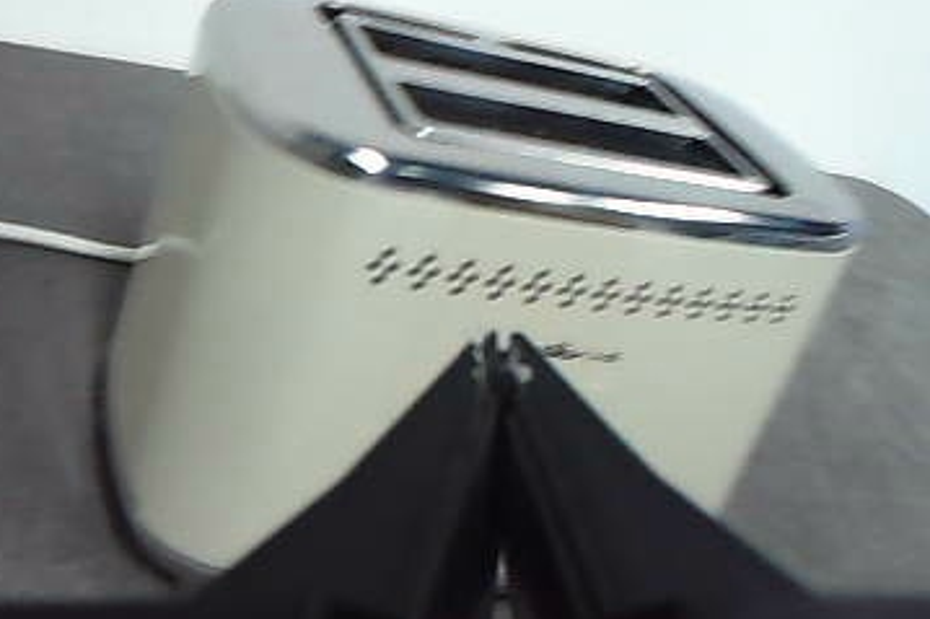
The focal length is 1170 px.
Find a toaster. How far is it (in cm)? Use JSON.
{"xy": [389, 187], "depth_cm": 34.4}
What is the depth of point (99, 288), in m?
0.548
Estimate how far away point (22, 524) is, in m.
0.408
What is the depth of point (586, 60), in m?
0.514
